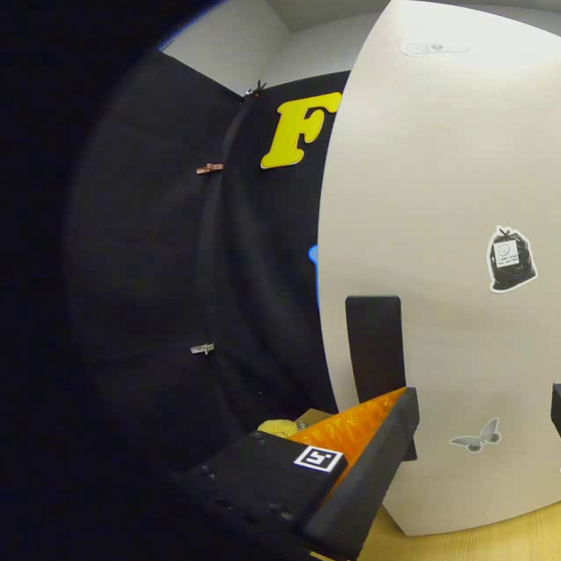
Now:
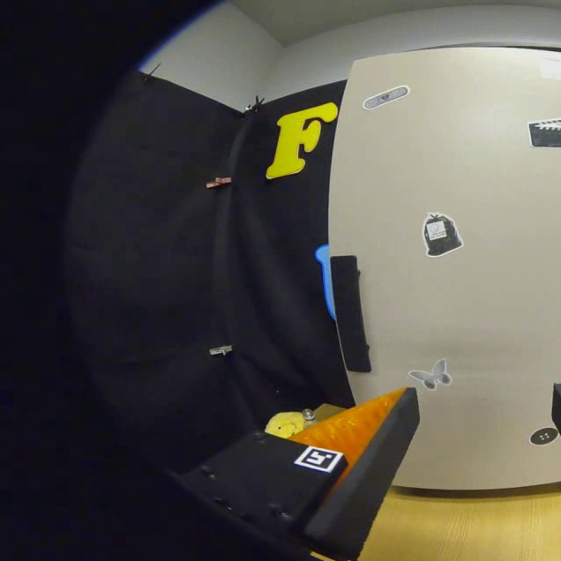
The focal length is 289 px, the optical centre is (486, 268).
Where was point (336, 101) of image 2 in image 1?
[340, 92]
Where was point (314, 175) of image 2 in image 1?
[312, 167]
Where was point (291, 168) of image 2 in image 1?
[288, 158]
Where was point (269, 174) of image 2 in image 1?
[264, 163]
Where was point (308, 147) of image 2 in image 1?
[308, 138]
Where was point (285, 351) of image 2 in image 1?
[269, 355]
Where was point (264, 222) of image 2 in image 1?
[254, 214]
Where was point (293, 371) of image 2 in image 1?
[277, 376]
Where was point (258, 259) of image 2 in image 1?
[245, 254]
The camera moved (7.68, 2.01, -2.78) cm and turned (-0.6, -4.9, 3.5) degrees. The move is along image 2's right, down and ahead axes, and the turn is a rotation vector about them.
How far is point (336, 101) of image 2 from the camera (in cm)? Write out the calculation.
Same point in image 1: (340, 92)
Lens distortion: too large to triangulate
Depth by eye ~ 69.9 cm
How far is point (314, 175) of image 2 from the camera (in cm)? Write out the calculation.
Same point in image 1: (312, 167)
Lens distortion: too large to triangulate
Depth by eye ~ 71.0 cm
